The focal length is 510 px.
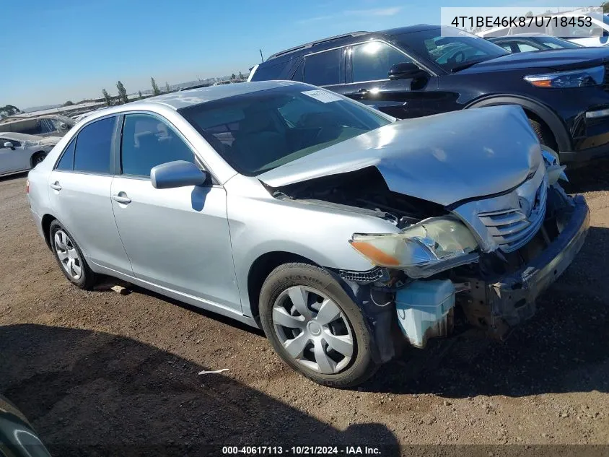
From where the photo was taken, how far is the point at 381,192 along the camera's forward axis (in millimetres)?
2961

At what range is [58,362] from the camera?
3.80 metres

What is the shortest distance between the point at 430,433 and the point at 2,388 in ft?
9.48

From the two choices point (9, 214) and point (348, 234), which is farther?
point (9, 214)

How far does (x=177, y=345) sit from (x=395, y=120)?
7.97ft

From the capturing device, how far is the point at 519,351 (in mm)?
2948

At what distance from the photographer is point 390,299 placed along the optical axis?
2554 mm

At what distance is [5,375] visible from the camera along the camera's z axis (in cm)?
372

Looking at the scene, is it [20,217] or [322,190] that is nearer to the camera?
[322,190]

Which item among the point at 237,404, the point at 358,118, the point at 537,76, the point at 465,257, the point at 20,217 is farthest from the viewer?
the point at 20,217

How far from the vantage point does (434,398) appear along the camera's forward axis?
9.00ft

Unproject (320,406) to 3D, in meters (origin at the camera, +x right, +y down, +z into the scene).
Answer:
(0.09, 0.98, 2.83)

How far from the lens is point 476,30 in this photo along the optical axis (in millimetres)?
14301

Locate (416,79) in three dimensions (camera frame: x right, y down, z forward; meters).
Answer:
(1.28, -1.70, 5.86)

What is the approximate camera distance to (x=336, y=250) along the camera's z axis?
256 centimetres

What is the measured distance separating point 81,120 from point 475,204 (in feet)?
12.1

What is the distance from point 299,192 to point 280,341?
0.88 m

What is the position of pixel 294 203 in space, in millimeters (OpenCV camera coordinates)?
(-57, -134, 2803)

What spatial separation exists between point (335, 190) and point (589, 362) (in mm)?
1680

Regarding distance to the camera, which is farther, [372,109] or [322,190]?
[372,109]

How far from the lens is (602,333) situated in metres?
2.97

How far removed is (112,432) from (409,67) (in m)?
4.65

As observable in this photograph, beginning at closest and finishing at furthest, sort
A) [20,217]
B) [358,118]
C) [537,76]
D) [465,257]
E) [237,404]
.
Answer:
1. [465,257]
2. [237,404]
3. [358,118]
4. [537,76]
5. [20,217]
